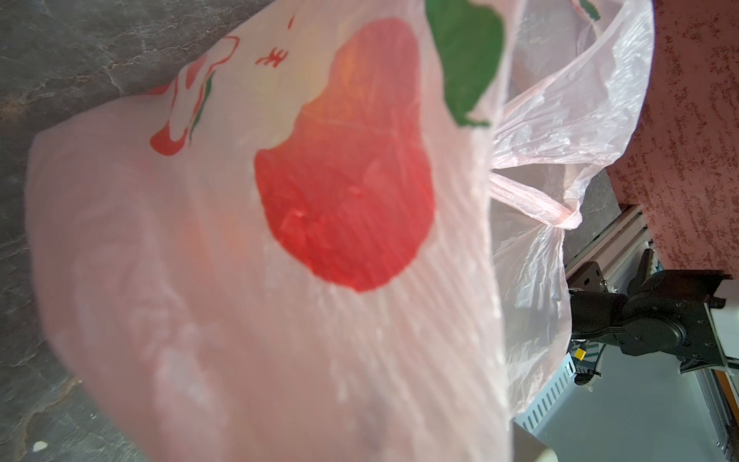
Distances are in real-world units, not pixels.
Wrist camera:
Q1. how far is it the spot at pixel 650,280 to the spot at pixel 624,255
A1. Estimated: 0.230 m.

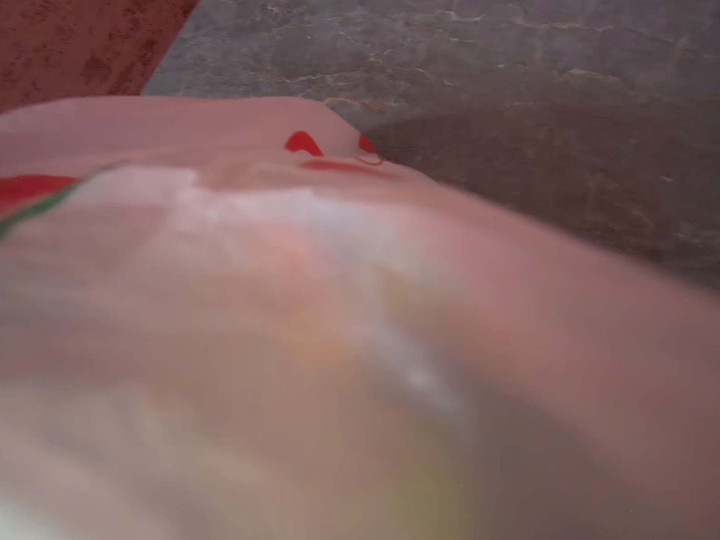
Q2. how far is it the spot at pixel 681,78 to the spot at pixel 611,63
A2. Estimated: 0.042 m.

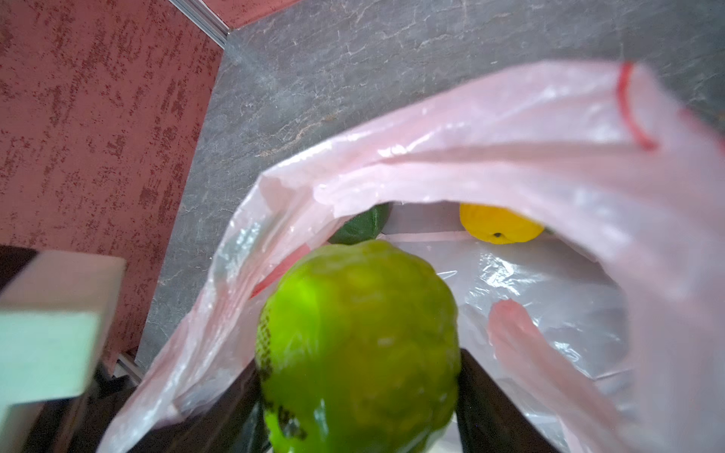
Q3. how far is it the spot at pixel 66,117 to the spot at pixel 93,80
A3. Estimated: 0.081 m.

